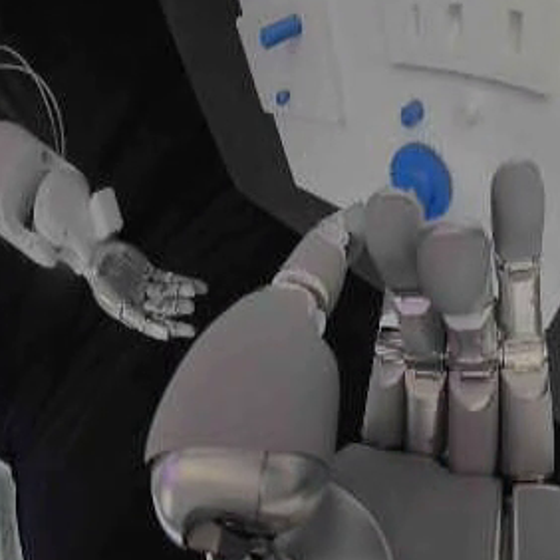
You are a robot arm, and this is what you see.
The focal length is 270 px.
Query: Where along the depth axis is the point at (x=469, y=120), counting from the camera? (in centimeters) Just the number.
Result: 13.4
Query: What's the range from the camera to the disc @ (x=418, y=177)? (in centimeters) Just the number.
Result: 18.5
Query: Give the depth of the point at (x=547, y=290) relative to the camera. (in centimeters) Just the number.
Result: 14.2
